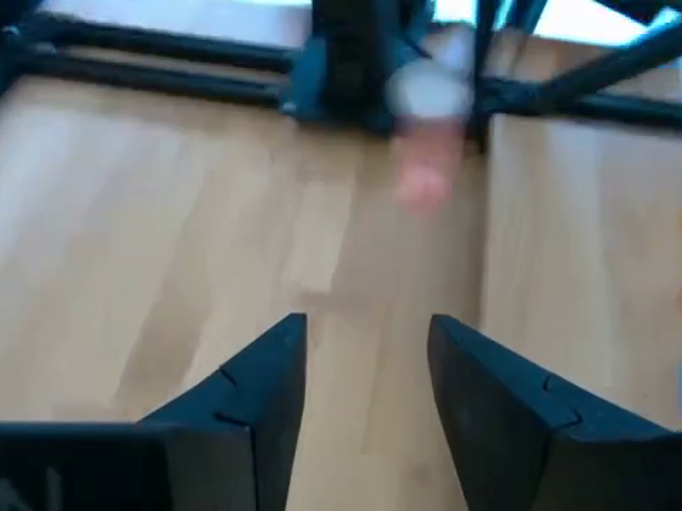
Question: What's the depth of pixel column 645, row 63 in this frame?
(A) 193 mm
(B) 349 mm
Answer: (B) 349 mm

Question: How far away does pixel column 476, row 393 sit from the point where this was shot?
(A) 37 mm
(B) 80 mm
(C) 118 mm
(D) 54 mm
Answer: (B) 80 mm

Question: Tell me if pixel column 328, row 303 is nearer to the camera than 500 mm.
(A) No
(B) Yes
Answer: (B) Yes

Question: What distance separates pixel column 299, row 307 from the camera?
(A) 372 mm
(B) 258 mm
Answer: (A) 372 mm

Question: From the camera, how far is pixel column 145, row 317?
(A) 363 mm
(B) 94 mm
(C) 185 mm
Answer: (A) 363 mm

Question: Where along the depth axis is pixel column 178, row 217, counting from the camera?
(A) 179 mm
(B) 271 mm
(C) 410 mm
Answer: (C) 410 mm

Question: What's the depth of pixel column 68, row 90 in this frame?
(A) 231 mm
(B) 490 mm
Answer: (B) 490 mm

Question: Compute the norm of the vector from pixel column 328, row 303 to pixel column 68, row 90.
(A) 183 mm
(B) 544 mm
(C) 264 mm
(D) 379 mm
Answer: (D) 379 mm

